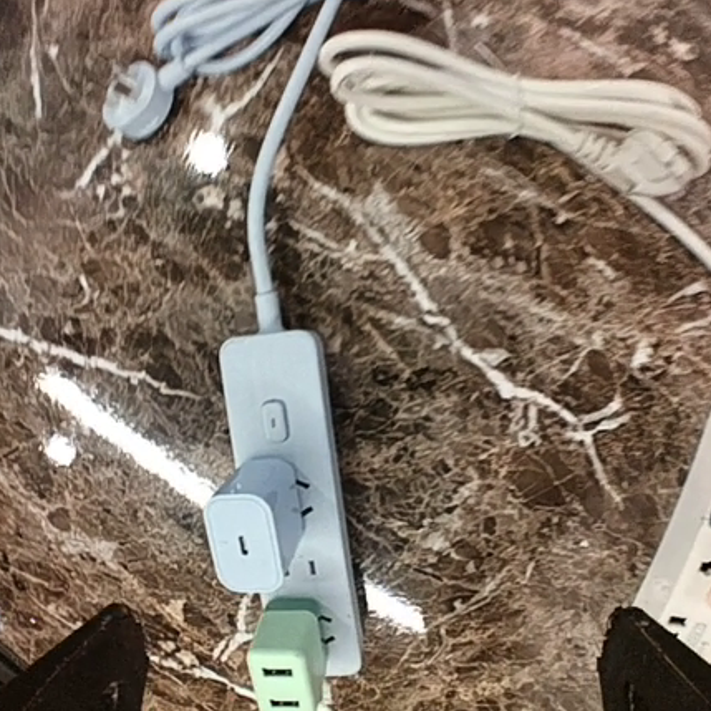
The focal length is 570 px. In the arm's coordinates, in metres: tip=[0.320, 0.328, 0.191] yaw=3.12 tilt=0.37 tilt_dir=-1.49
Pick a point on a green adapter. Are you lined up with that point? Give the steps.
Green adapter: at (287, 655)
Spot straight below the gripper: (392, 437)
Gap right in the picture ≈ -0.041 m
Gap up in the picture ≈ -0.077 m
Picture right, in the arm's axes = (cos(yaw), sin(yaw)) = (cos(3.12), sin(3.12)) = (-1.000, 0.022)
Picture up, in the arm's axes = (-sin(yaw), cos(yaw)) = (-0.022, -1.000)
Move = gap right · picture right + gap up · picture up = -0.041 · (-1.000, 0.022) + (-0.077) · (-0.022, -1.000) = (0.043, 0.076) m
Target = tip + move = (0.320, 0.328) + (0.043, 0.076) = (0.363, 0.404) m
Length of the move = √(0.043² + 0.076²) = 0.087 m
Lined up (within 0.02 m)? 0.087 ≥ 0.02, so no
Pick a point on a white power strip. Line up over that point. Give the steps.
White power strip: at (277, 398)
Spot straight below the gripper: (392, 437)
Gap right in the picture ≈ -0.050 m
Gap up in the picture ≈ 0.023 m
Picture right, in the arm's axes = (cos(yaw), sin(yaw)) = (cos(3.12), sin(3.12)) = (-1.000, 0.022)
Picture up, in the arm's axes = (-sin(yaw), cos(yaw)) = (-0.022, -1.000)
Move = gap right · picture right + gap up · picture up = -0.050 · (-1.000, 0.022) + 0.023 · (-0.022, -1.000) = (0.049, -0.024) m
Target = tip + move = (0.320, 0.328) + (0.049, -0.024) = (0.369, 0.304) m
Length of the move = √(0.049² + (-0.024)²) = 0.055 m
Already lined up (within 0.02 m)? 0.055 ≥ 0.02, so no
